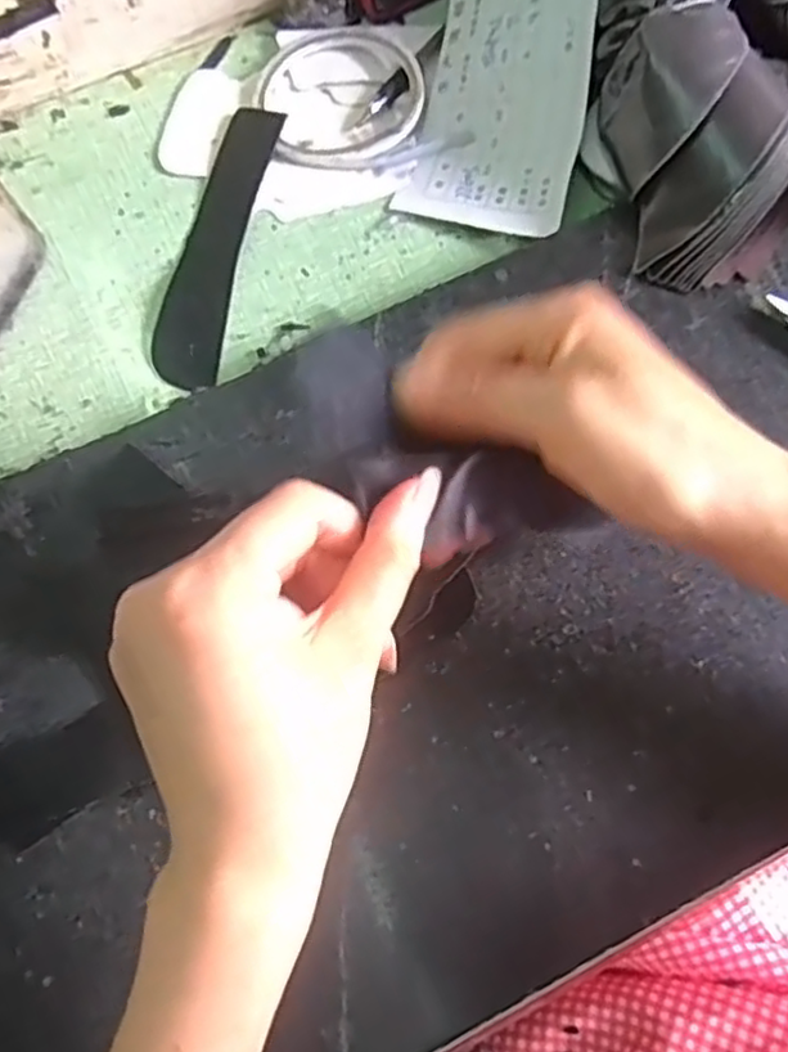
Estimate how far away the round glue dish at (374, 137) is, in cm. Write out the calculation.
Edges: (278, 138), (469, 138)
Actual size ≈ 10.5 cm
Size in pixels = 469 - 278 = 191 px
Focal length ≈ 790 px
Distance = focal length · actual size / size in pixels = 790 · 10.5 / 191 = 43.4 cm
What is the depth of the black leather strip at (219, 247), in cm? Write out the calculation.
Edges: (249, 107), (175, 388)
Actual size ≈ 15.4 cm
Size in pixels = √((249 - 175)² + (388 - 107)²) = 291 px
Distance = focal length · actual size / size in pixels = 790 · 15.4 / 291 = 41.8 cm
